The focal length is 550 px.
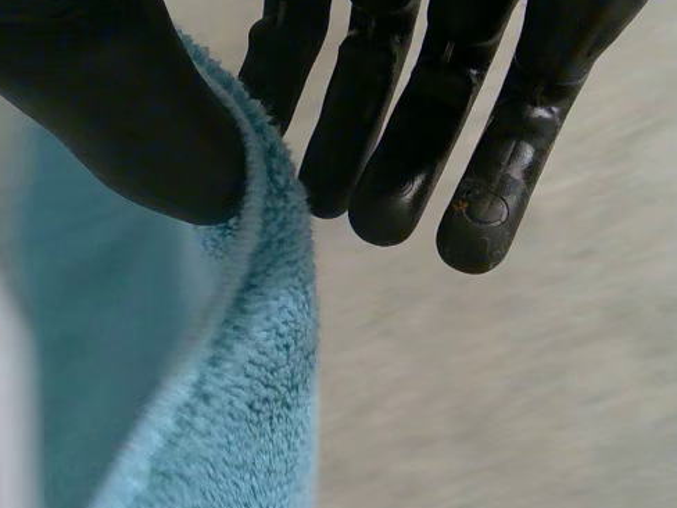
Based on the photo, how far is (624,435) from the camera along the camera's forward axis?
1.878ft

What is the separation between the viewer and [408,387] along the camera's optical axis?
590mm

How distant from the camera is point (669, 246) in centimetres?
58.7

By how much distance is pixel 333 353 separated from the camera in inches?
23.51

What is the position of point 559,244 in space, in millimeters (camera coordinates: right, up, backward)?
(235, 9, -595)

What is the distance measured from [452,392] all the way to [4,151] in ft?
1.941

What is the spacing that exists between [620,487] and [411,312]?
274mm

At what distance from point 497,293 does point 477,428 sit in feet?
0.471

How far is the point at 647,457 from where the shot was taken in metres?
0.569

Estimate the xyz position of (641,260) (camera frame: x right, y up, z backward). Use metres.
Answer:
(0.317, -0.007, -0.588)

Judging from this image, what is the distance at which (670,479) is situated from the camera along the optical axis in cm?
56.5

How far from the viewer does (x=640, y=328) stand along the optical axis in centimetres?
58.2

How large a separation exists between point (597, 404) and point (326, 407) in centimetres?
28.1

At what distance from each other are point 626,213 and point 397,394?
310 mm

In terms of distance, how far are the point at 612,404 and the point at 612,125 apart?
294 mm

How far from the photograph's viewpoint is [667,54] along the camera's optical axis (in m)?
0.602

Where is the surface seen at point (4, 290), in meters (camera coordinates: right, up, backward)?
(-0.394, -0.044, -0.621)

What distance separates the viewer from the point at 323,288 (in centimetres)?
60.5
